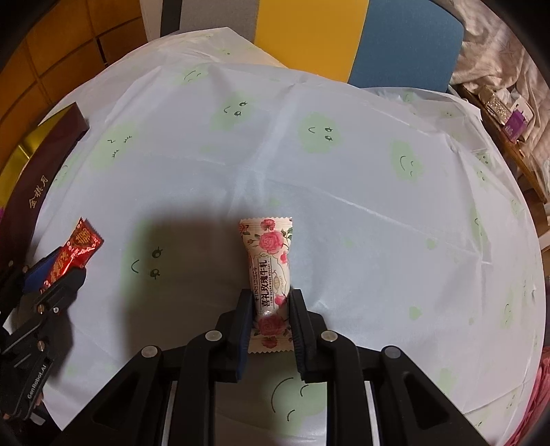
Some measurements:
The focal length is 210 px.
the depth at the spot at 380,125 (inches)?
7.9in
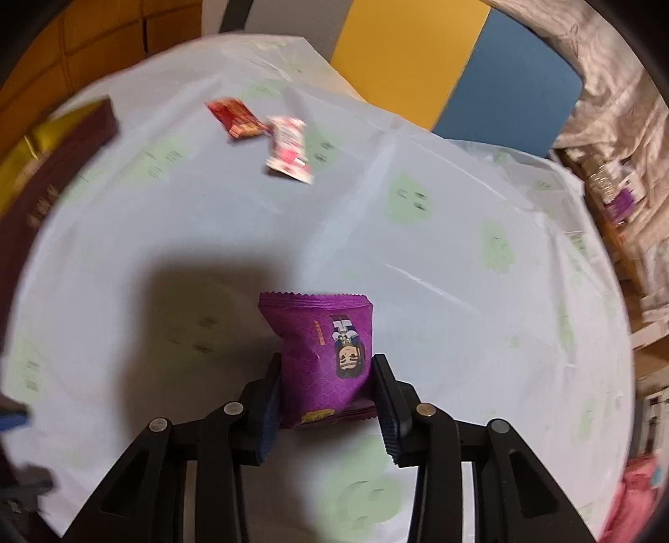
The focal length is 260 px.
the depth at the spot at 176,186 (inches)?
6.0in
